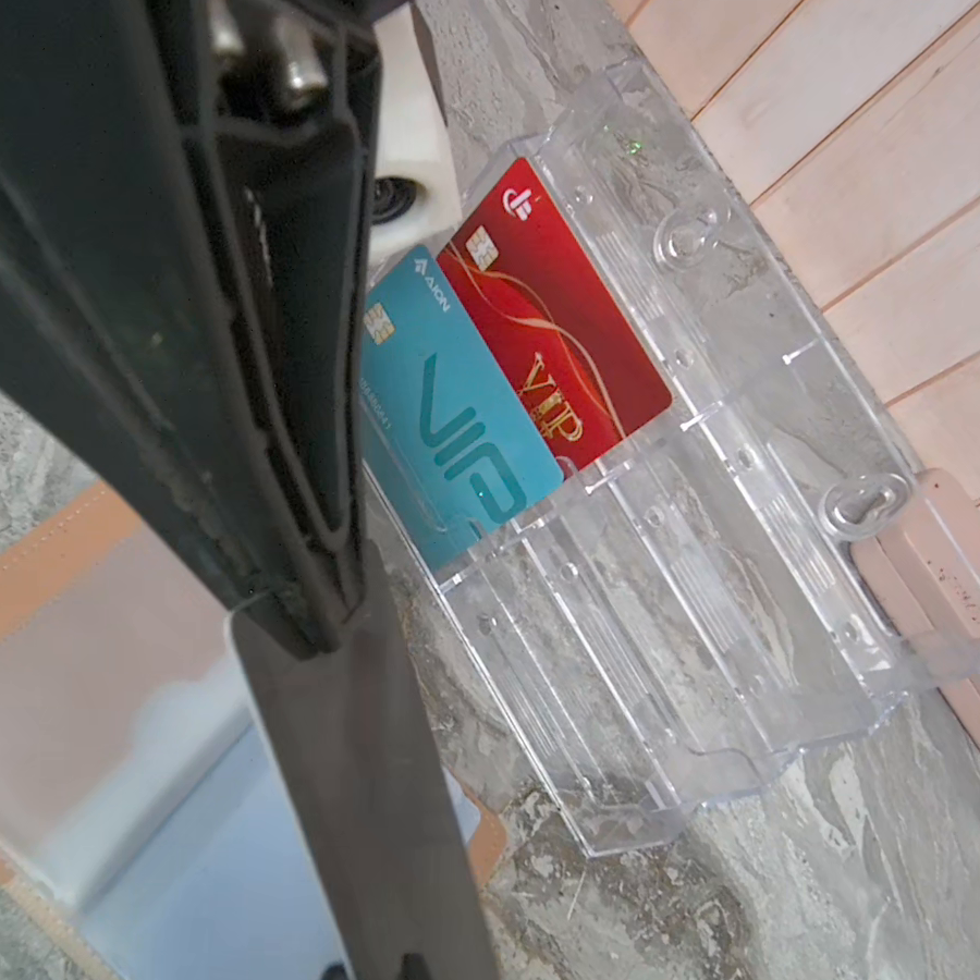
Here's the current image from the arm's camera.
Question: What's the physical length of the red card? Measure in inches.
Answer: 3.3 inches

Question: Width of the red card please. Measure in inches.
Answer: 1.6 inches

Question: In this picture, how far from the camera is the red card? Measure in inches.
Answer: 9.4 inches

